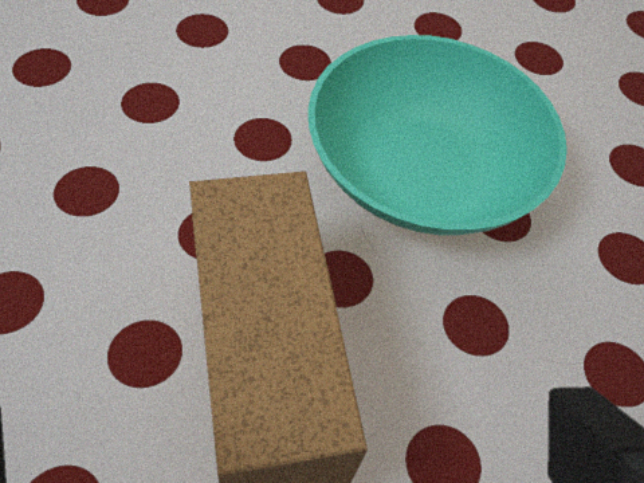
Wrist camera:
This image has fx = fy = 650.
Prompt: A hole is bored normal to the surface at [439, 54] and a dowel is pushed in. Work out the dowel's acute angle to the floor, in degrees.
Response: approximately 23°

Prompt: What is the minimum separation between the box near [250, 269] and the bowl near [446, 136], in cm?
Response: approximately 1.8cm

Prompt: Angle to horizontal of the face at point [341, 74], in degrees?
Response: approximately 67°

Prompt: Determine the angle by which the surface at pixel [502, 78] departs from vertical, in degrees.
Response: approximately 23°

